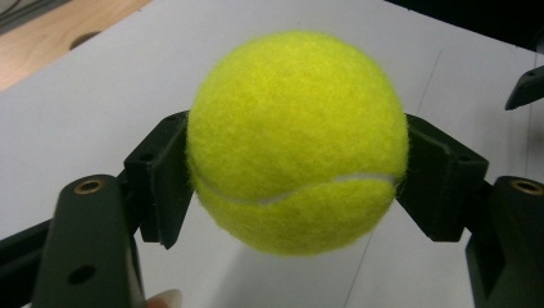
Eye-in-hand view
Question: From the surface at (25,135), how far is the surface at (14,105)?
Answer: 3.4 cm or so.

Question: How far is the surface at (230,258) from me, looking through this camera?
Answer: 16.9 cm, roughly.

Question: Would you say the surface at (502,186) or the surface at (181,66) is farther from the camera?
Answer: The more distant is the surface at (181,66).

